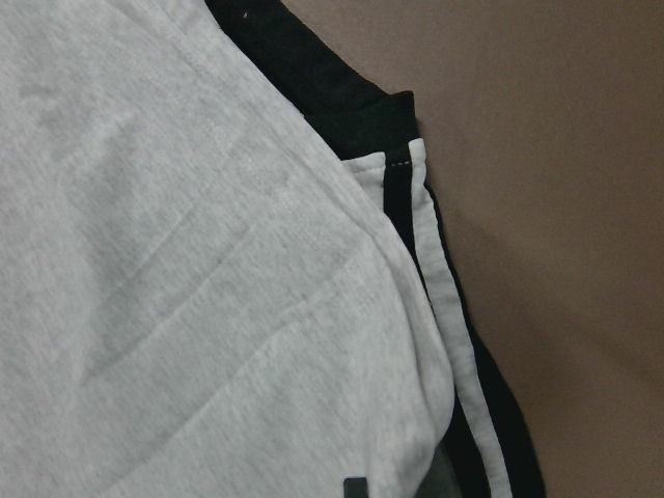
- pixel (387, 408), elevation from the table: 2 cm
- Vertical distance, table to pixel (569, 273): 0 cm
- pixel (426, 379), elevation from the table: 2 cm
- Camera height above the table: 20 cm
